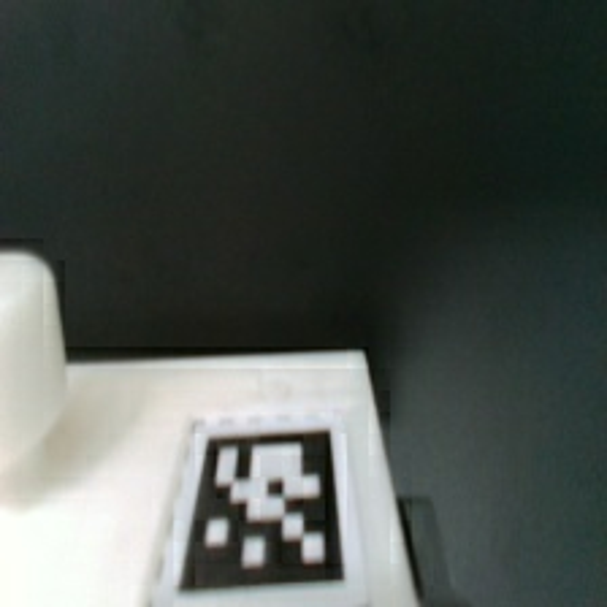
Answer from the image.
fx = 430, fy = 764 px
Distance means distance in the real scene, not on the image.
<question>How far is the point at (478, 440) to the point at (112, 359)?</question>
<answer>Approx. 82mm.</answer>
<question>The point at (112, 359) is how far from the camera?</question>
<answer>Approx. 92mm.</answer>
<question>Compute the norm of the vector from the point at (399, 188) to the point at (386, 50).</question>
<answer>Approx. 15mm.</answer>
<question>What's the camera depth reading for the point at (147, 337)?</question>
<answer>Approx. 90mm.</answer>
